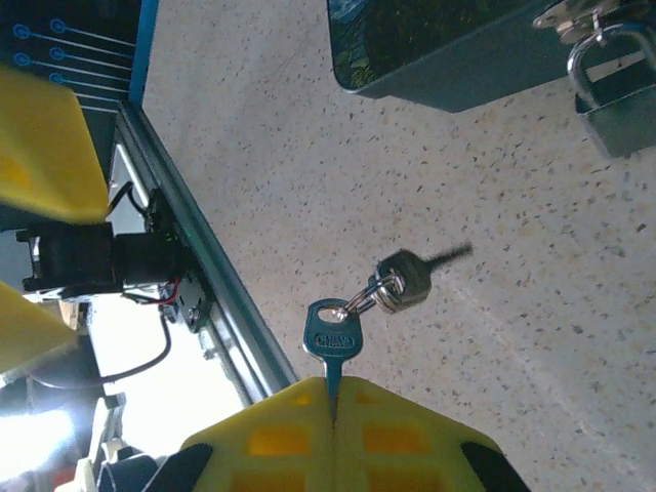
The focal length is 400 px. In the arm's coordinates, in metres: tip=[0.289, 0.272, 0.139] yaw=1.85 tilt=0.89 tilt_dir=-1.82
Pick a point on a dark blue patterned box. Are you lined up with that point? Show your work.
Dark blue patterned box: at (441, 51)
Where the gripper would land if lowered vertically: (544, 312)
Error right in the picture ≈ -0.006 m
Error up in the picture ≈ 0.096 m
Picture right, in the arm's axes = (cos(yaw), sin(yaw)) = (cos(1.85), sin(1.85)) = (-0.276, 0.961)
Picture up, in the arm's axes = (-sin(yaw), cos(yaw)) = (-0.961, -0.276)
Move = error right × picture right + error up × picture up = -0.006 × (-0.276, 0.961) + 0.096 × (-0.961, -0.276) = (-0.091, -0.032) m
New position = tip + move = (0.289, 0.272) + (-0.091, -0.032) = (0.198, 0.240) m
Length of the move = √((-0.091)² + (-0.032)²) = 0.096 m
Lined up (within 0.02 m)? 0.096 ≥ 0.02, so no
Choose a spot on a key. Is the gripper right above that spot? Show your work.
Key: at (331, 338)
Where the gripper would land if lowered vertically: (544, 312)
Error right in the picture ≈ -0.005 m
Error up in the picture ≈ 0.013 m, after correcting for the viewing angle (in raw pixels, the point is below the landing spot)
Picture right, in the arm's axes = (cos(yaw), sin(yaw)) = (cos(1.85), sin(1.85)) = (-0.276, 0.961)
Picture up, in the arm's axes = (-sin(yaw), cos(yaw)) = (-0.961, -0.276)
Move = error right × picture right + error up × picture up = -0.005 × (-0.276, 0.961) + 0.013 × (-0.961, -0.276) = (-0.011, -0.008) m
New position = tip + move = (0.289, 0.272) + (-0.011, -0.008) = (0.278, 0.264) m
Length of the move = √((-0.011)² + (-0.008)²) = 0.014 m
Lined up (within 0.02 m)? 0.014 < 0.02, so yes
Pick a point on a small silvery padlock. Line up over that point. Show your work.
Small silvery padlock: at (618, 90)
Where the gripper would land if lowered vertically: (544, 312)
Error right in the picture ≈ 0.032 m
Error up in the picture ≈ 0.084 m
Picture right, in the arm's axes = (cos(yaw), sin(yaw)) = (cos(1.85), sin(1.85)) = (-0.276, 0.961)
Picture up, in the arm's axes = (-sin(yaw), cos(yaw)) = (-0.961, -0.276)
Move = error right × picture right + error up × picture up = 0.032 × (-0.276, 0.961) + 0.084 × (-0.961, -0.276) = (-0.090, 0.008) m
New position = tip + move = (0.289, 0.272) + (-0.090, 0.008) = (0.199, 0.280) m
Length of the move = √((-0.090)² + 0.008²) = 0.090 m
Lined up before the move (within 0.02 m)? 0.090 ≥ 0.02, so no
